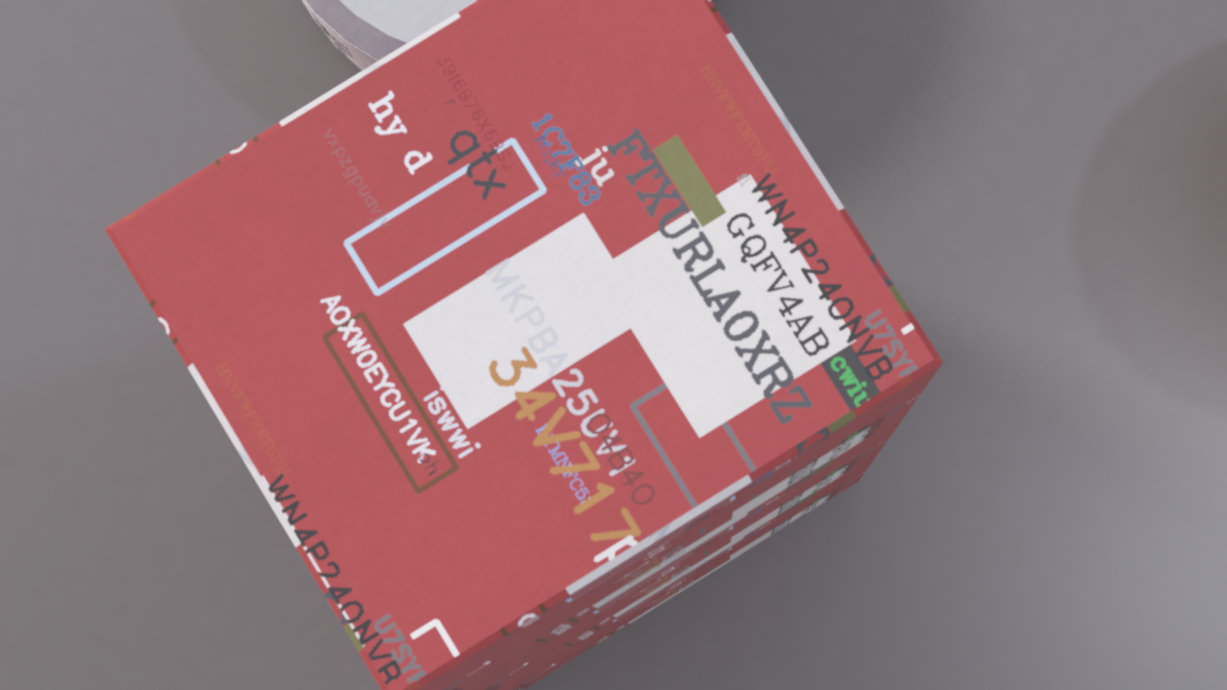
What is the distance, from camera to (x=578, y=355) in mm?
295

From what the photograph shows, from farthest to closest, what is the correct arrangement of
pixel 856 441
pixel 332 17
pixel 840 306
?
pixel 332 17 → pixel 856 441 → pixel 840 306

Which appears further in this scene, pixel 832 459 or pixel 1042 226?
pixel 1042 226

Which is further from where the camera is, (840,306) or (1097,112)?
(1097,112)

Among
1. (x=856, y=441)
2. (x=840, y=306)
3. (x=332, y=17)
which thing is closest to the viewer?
(x=840, y=306)

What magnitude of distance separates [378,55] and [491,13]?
163 millimetres

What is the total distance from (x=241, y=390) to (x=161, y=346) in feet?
0.65

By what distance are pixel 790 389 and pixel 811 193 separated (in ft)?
0.07

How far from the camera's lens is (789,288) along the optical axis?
295 mm

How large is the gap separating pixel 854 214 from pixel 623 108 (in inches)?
7.58

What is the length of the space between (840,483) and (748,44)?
0.306 feet

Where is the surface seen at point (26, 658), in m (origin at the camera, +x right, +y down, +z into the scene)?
(-0.106, 0.057, 0.482)

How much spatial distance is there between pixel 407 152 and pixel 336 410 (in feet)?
0.10

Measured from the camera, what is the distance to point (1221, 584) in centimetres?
47.5

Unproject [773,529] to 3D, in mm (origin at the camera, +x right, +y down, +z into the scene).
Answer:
(27, 32, 457)

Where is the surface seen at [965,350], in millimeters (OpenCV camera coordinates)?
(63, 1, 482)

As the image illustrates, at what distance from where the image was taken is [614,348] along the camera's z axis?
295mm

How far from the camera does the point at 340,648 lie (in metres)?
0.48

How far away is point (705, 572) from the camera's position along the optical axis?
0.46m

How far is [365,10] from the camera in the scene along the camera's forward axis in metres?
0.46

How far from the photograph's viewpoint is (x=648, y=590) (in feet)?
1.30

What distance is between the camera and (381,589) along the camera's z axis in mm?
293
